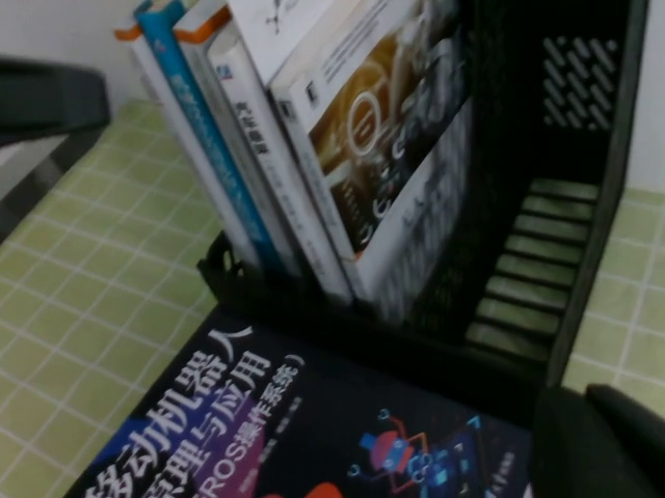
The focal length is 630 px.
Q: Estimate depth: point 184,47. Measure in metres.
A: 0.331
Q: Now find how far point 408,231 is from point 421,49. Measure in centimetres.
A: 12.9
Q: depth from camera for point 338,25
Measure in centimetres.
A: 33.6
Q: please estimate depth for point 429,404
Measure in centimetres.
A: 38.2
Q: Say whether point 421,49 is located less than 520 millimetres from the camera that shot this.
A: yes
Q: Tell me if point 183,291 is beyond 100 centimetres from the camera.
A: no
